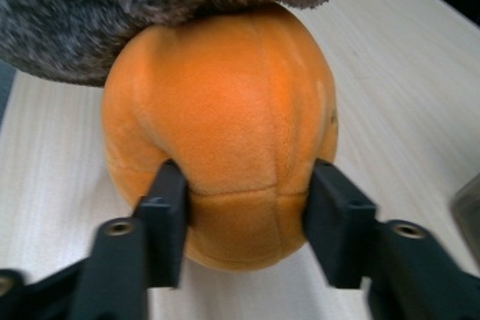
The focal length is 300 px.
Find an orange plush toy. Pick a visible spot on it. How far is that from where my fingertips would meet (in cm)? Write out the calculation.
Where the fingertips would meet: at (238, 174), depth: about 11.2 cm
Orange plush toy: at (220, 98), depth: about 7.7 cm
Ahead = object depth - fingertip depth = 7.7 - 11.2 = -3.5 cm
Right of the fingertips: about -0.8 cm
Down from the fingertips: about -2.2 cm
Total distance = sqrt(ahead^2 + right^2 + down^2) = sqrt((-3.5)^2 + (-0.8)^2 + (-2.2)^2) = 4.2 cm
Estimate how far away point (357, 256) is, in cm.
7.4
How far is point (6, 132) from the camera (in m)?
0.205
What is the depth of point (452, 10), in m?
0.476
